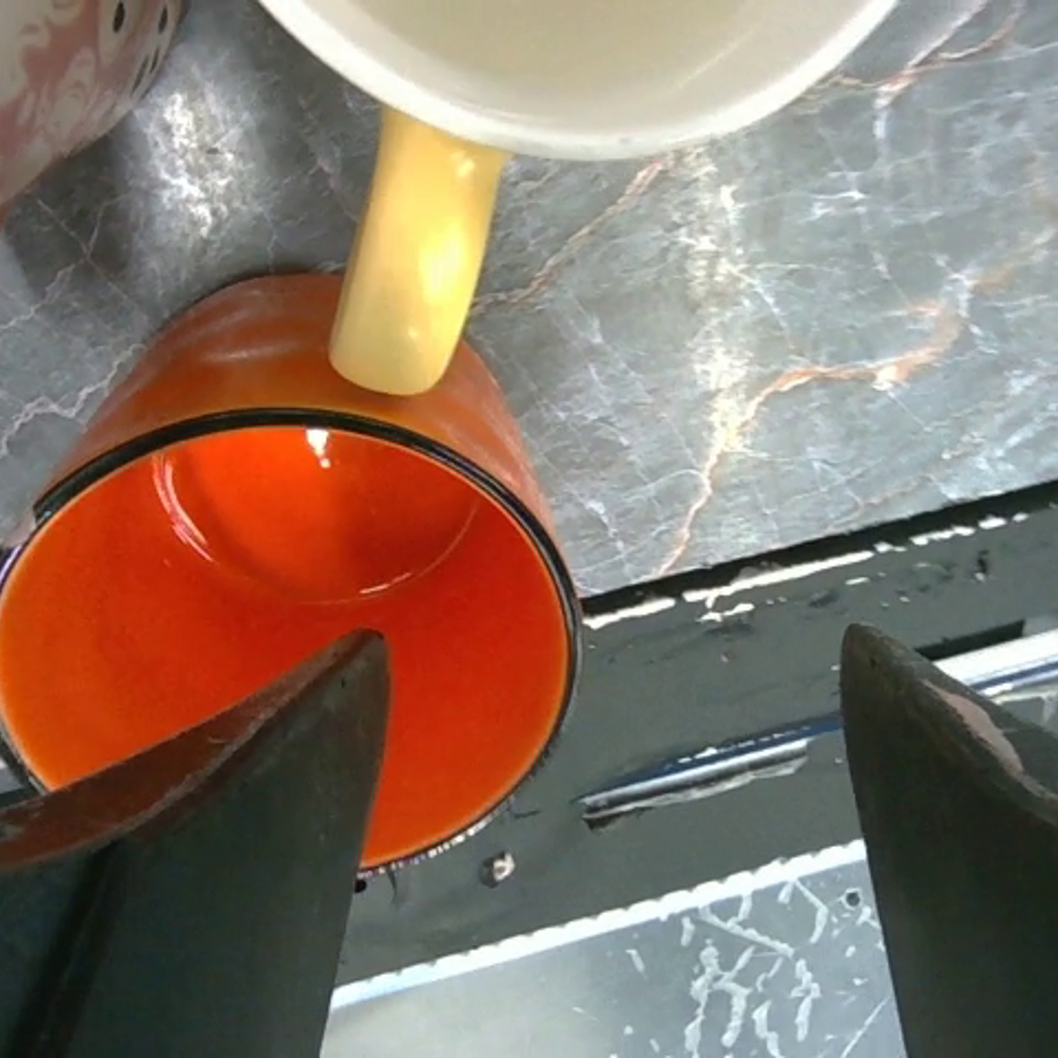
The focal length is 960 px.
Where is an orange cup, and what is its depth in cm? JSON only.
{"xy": [281, 508], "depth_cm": 21.6}
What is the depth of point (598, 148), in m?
0.097
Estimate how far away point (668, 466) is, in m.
0.237
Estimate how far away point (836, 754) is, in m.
0.295
